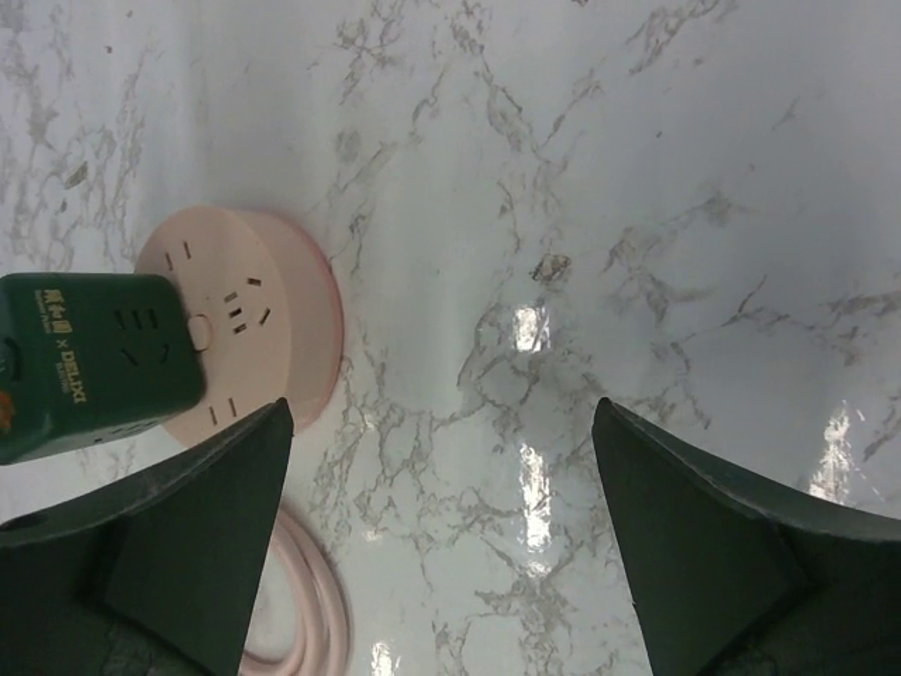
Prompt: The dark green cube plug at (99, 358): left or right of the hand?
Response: left

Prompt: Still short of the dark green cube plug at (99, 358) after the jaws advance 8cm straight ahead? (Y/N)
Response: N

